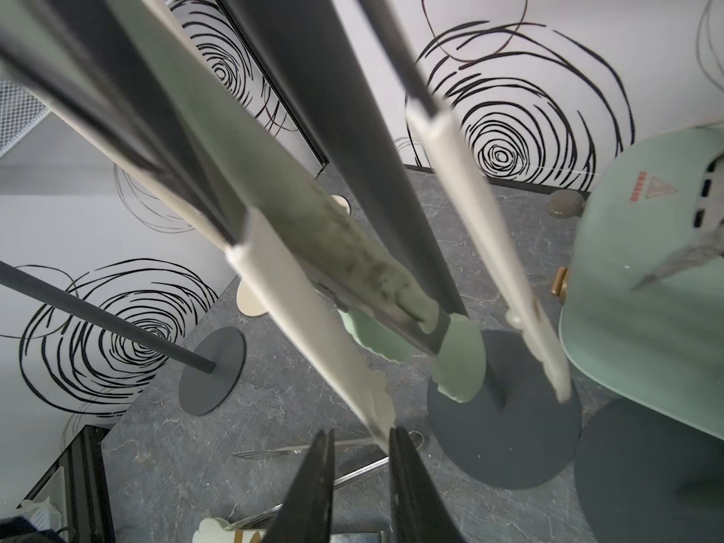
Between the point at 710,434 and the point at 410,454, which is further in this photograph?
the point at 710,434

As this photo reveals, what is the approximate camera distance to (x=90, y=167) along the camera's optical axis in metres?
0.48

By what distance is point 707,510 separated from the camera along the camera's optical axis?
0.709ft

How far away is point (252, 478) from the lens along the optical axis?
0.39 m

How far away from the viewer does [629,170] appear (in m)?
0.20

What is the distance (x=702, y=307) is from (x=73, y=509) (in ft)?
2.62

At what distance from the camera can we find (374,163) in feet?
0.29

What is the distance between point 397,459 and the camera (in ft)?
0.26

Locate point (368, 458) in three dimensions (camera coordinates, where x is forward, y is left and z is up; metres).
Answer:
(0.336, -0.007, -0.193)

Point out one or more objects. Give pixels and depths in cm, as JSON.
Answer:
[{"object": "mint toaster", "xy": [687, 281], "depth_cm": 15.6}]

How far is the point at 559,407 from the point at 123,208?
2.256ft

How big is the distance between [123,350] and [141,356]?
0.119 ft

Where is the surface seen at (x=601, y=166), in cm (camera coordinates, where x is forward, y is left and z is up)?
(37.7, -29.7, 12.1)

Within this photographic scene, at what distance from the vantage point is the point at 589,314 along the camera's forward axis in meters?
0.22

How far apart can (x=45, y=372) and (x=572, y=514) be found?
2.533 feet

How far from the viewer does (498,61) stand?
36.4 cm

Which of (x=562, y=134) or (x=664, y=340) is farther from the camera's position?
(x=562, y=134)

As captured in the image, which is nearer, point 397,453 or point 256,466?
point 397,453
